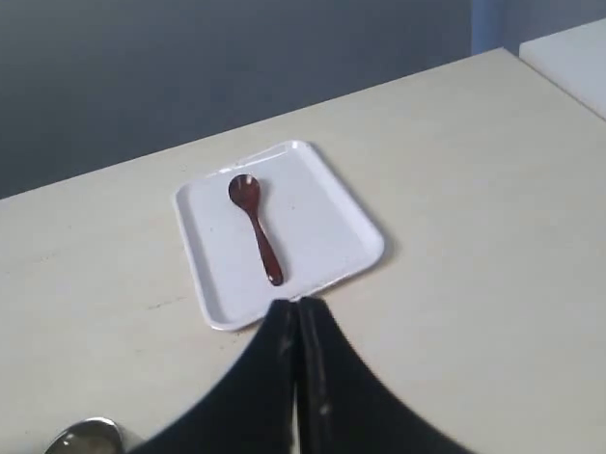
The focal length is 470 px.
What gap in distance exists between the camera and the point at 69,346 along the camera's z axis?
49.7 cm

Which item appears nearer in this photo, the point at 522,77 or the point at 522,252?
the point at 522,252

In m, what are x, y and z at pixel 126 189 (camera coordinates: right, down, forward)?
(-0.249, -0.053, 0.673)

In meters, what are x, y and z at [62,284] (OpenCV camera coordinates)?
(-0.282, 0.067, 0.565)

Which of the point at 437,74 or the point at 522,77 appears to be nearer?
the point at 522,77

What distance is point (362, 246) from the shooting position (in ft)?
1.626

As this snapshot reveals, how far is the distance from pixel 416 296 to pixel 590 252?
0.159 meters

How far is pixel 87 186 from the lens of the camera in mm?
702

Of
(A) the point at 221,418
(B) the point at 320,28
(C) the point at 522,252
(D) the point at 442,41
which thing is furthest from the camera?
(D) the point at 442,41

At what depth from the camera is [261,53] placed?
2.811 ft

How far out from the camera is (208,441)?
0.205ft

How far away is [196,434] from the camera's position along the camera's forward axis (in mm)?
64

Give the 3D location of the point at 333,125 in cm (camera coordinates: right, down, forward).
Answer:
(4.3, -14.3, 66.6)

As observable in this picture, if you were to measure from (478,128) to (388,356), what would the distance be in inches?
12.85

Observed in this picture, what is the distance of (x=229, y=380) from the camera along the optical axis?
8.0cm

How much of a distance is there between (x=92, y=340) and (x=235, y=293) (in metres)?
0.155

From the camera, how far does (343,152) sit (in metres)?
0.618

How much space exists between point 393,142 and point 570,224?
231 millimetres

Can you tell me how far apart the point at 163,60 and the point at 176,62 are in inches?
0.83

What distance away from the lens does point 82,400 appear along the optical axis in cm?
45.0

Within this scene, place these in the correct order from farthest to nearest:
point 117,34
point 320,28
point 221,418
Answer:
point 320,28 > point 117,34 > point 221,418

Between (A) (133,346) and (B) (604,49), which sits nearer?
(A) (133,346)

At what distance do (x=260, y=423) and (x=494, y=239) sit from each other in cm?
44.1
